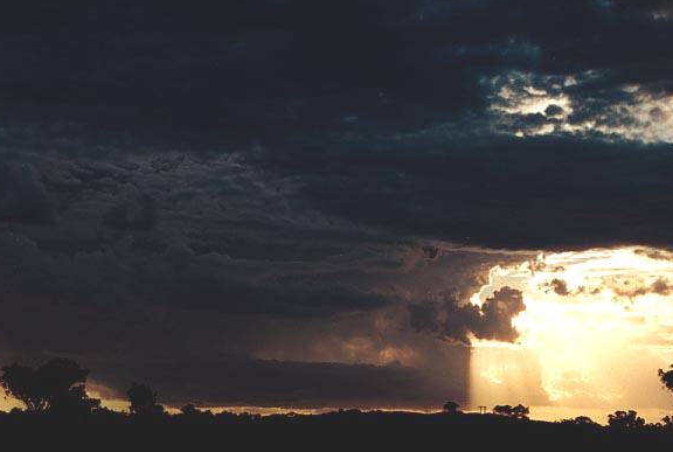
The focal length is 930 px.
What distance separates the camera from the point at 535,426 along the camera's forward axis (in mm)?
50414

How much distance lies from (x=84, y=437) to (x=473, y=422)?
20.7 m

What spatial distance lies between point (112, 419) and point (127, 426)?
2.20 meters

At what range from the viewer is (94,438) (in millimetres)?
41919

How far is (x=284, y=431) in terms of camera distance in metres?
46.3

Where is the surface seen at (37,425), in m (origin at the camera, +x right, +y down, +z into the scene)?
(-13.89, 9.30, 43.73)

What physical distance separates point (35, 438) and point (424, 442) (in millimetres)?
17986

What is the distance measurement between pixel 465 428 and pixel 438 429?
1.48m

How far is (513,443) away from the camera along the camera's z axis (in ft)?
150

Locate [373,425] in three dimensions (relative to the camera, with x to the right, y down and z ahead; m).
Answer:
(1.92, 10.42, 48.65)

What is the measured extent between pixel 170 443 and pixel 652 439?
78.4 feet

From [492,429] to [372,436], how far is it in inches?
284

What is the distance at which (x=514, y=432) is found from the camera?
48.3m

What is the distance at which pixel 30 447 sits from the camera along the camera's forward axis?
39.7 metres

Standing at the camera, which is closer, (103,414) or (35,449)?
(35,449)

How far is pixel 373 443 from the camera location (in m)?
44.4

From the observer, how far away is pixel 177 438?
43.0m

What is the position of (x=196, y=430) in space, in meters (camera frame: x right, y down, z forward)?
(-6.69, 9.81, 44.90)

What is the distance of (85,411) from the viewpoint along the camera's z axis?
49.0 meters
